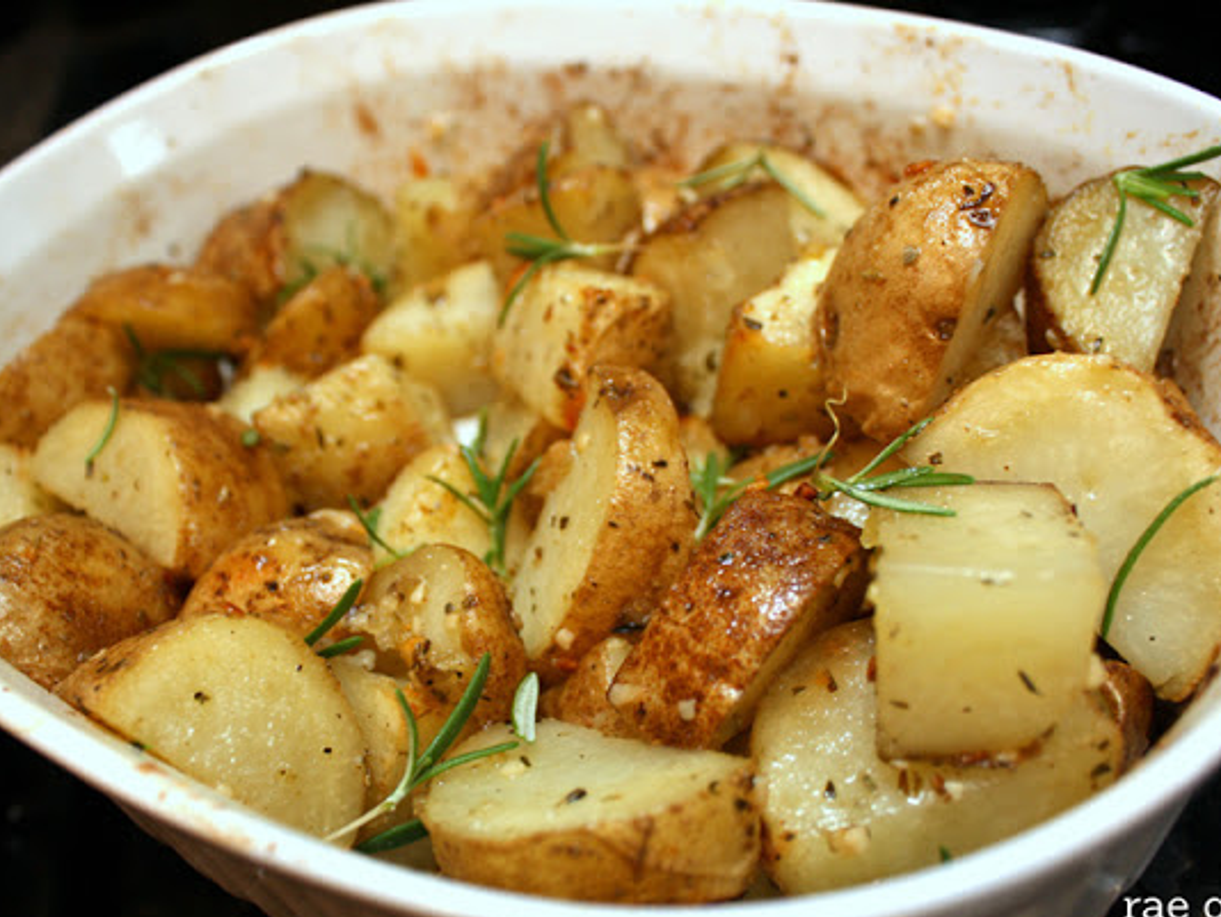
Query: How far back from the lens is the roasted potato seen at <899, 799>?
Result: 0.243 m
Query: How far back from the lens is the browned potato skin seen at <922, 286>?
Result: 0.276 m
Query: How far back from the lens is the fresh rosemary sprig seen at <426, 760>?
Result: 0.263 m
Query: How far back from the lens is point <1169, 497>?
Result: 0.255 m
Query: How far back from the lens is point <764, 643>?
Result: 0.249 m
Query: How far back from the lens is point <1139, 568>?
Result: 0.258 m
